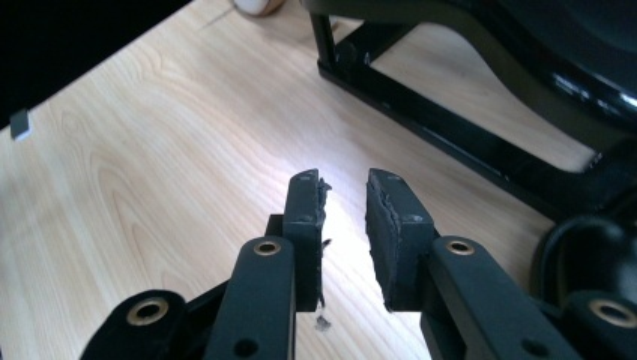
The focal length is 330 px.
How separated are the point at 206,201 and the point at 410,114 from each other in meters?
0.18

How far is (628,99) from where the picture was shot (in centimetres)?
12.5

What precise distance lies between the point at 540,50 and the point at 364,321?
17.2 centimetres

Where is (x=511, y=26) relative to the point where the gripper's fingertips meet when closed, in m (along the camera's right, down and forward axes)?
(0.082, -0.079, 0.040)

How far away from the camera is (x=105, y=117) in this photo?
0.36 m

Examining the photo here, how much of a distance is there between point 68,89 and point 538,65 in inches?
19.47

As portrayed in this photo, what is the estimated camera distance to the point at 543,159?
21.9 cm

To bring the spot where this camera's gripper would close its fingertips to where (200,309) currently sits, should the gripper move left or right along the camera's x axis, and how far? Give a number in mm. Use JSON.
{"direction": "left", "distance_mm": 32}

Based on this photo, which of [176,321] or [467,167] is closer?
[176,321]

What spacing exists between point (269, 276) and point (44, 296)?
300mm

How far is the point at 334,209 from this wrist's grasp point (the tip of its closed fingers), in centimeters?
13.5

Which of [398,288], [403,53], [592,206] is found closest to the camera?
[398,288]

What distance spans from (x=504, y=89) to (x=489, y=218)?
0.12 meters

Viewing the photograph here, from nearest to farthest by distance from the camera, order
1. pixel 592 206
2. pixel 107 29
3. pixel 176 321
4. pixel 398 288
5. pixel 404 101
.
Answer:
pixel 176 321
pixel 398 288
pixel 592 206
pixel 404 101
pixel 107 29

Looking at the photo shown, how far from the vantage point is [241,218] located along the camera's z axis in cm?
26.0

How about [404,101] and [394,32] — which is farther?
[394,32]

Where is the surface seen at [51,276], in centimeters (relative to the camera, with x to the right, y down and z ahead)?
(-22.2, 8.1, 27.0)

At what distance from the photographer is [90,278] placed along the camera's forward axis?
10.28 inches

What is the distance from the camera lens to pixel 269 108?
316mm

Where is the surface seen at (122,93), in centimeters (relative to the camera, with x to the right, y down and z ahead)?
(-22.8, -10.1, 37.9)

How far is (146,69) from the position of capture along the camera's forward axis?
0.39 m

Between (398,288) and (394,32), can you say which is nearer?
(398,288)

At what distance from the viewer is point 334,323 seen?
0.21 meters

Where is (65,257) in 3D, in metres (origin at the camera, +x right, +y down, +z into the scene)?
(-0.216, 0.067, 0.277)

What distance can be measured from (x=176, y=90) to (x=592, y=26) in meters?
0.35

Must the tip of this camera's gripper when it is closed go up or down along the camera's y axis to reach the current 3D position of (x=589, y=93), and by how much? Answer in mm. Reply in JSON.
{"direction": "up", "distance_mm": 41}

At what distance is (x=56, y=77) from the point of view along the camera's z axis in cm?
54.4
